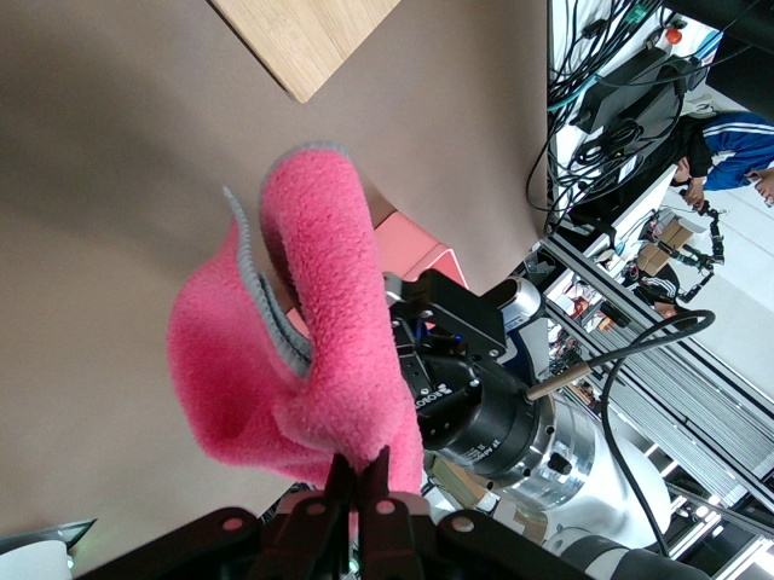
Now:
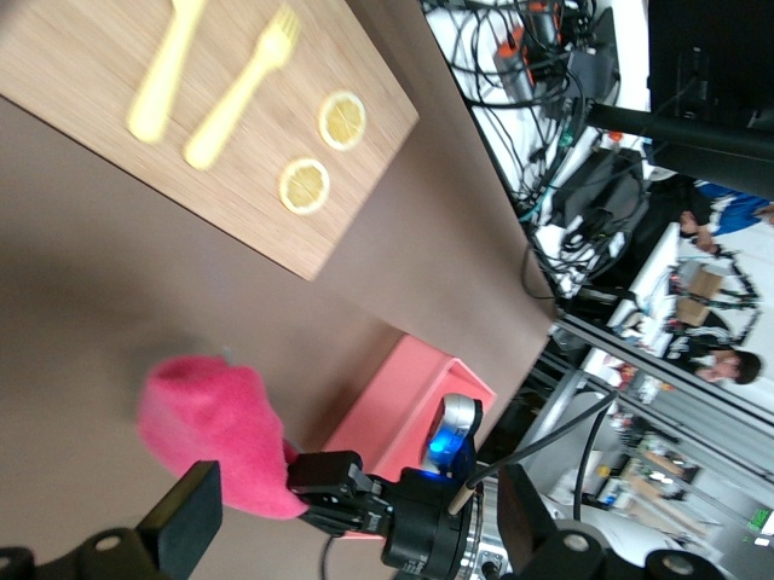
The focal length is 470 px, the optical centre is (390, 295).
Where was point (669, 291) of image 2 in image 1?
[642, 236]
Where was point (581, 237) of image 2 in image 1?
[598, 149]
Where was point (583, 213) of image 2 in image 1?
[609, 123]
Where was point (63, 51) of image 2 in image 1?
out of view
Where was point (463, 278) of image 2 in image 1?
[472, 160]
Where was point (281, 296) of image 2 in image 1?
[260, 115]
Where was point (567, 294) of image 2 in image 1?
[560, 212]
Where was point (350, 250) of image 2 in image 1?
[358, 78]
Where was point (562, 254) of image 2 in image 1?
[573, 165]
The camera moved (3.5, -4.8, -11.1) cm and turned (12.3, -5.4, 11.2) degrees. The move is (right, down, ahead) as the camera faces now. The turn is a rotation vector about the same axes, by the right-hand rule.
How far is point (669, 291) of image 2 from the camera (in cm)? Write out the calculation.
Same point in image 1: (642, 236)
Lens distortion: small
Without the rotation = (642, 236) rotated by (-12.3, 5.4, -11.2) degrees = (690, 282)
Disparity in x = 690 − 669 = 21 px
Pixels from centre = 690 − 390 = 300 px
Depth = (focal length × move right − pixels from centre × move ahead) ÷ disparity = (470 × 3.5 − 300 × (-11.1)) ÷ 21 = (1645 − (-3330)) ÷ 21 = 4975 ÷ 21 = 236.9 cm
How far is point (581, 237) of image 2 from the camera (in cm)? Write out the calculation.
Same point in image 1: (598, 149)
Lens distortion: small
Without the rotation = (598, 149) rotated by (-12.3, 5.4, -11.2) degrees = (618, 209)
Disparity in x = 618 − 581 = 37 px
Pixels from centre = 618 − 390 = 228 px
Depth = (focal length × move right − pixels from centre × move ahead) ÷ disparity = (470 × 3.5 − 228 × (-11.1)) ÷ 37 = (1645 − (-2530.8)) ÷ 37 = 4175.8 ÷ 37 = 112.9 cm
